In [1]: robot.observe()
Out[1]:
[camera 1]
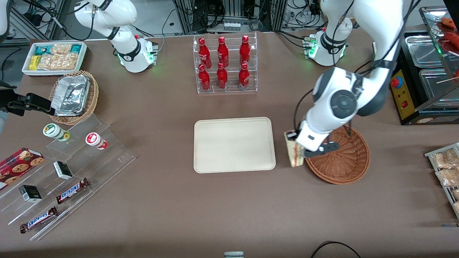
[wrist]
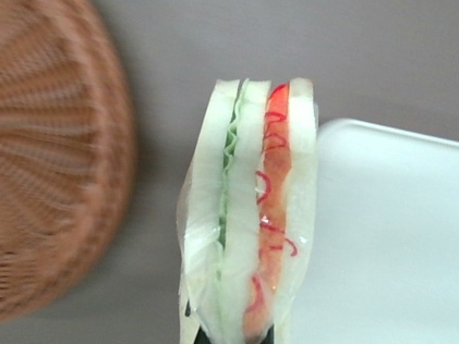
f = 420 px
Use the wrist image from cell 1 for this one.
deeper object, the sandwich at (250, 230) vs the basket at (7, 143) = the basket
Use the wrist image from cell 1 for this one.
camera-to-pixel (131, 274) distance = 37 centimetres
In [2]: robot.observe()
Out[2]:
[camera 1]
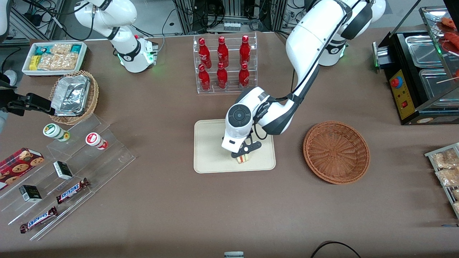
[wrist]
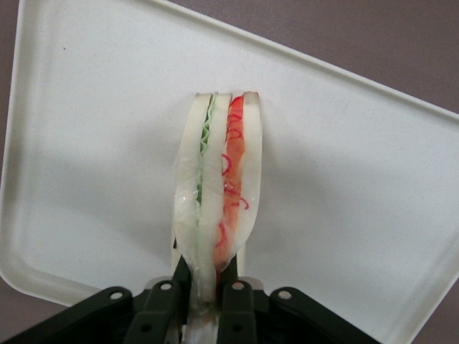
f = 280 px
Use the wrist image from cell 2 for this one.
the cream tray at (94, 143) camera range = 22 centimetres
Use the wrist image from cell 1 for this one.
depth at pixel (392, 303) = 36 centimetres
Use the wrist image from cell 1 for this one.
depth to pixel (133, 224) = 36 centimetres
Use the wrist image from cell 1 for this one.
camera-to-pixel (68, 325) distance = 38 centimetres
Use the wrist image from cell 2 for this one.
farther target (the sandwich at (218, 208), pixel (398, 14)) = pixel (398, 14)
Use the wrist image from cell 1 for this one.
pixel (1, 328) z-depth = 38 centimetres
